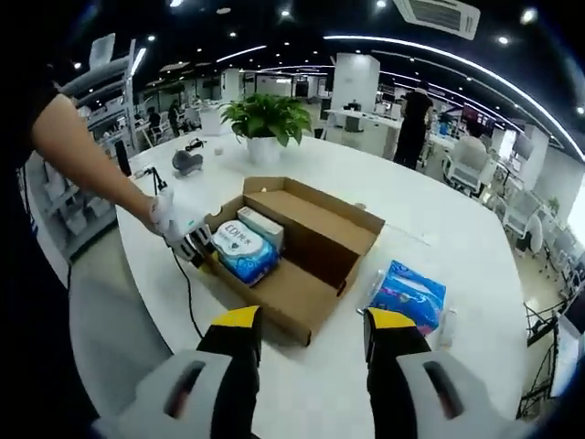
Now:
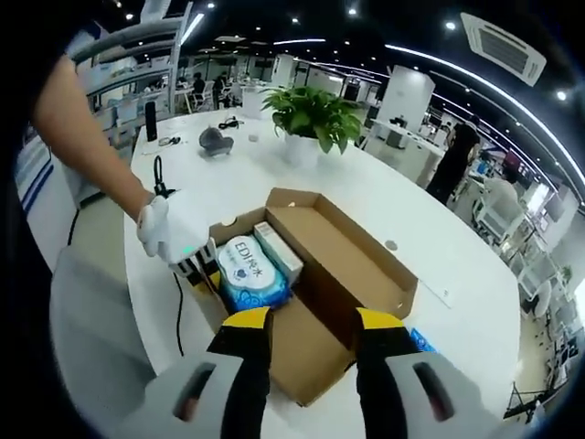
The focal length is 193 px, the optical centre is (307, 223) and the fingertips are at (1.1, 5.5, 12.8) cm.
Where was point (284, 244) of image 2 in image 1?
[264, 218]
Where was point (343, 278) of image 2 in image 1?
[318, 229]
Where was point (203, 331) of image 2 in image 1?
[213, 307]
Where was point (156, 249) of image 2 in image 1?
[168, 226]
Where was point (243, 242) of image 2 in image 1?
[231, 225]
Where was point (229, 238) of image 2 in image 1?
[219, 224]
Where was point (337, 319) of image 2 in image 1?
[325, 268]
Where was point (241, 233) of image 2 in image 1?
[228, 219]
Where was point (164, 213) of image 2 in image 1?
[170, 198]
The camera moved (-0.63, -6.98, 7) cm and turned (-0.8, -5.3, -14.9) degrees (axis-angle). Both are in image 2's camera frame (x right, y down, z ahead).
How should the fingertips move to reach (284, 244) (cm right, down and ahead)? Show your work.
Match in image 1: (264, 218)
Lens distortion: small
Without the rotation = (264, 218) rotated by (0.8, 5.3, 14.9) degrees = (285, 207)
Shift in y = 207 - 244 = -37 px
Pixels from centre = 207 - 223 = -16 px
Depth = (focal length * move down - pixels from centre * move ahead) / shift = (193 * (-6.98) - (-16) * 7) / (-37) = (-1347.14 - (-112)) / (-37) = -1235.14 / (-37) = 33.4 cm
Right of the camera = (x - centre x) * depth / focal length = (284 - 307) * 33.4 / 193 = -4.0 cm
Down from the camera = (y - centre y) * depth / focal length = (244 - 223) * 33.4 / 193 = 3.6 cm
From the fingertips = (right, down, depth) - fingertips = (-4.0, 3.6, 33.4) - (1.1, 5.5, 12.8) = (-5.1, -1.9, 20.6) cm
Would closing now pinch that exact spot? no
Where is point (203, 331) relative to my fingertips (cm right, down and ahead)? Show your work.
Match in image 1: (213, 307)
Lens distortion: too large to triangulate
Depth: about 23.6 cm
Right of the camera: about -16.4 cm
Down from the camera: about 17.0 cm
From the fingertips = (right, down, depth) - fingertips = (-16.4, 17.0, 23.6) - (1.1, 5.5, 12.8) = (-17.5, 11.5, 10.8) cm
Would closing now pinch that exact spot? no
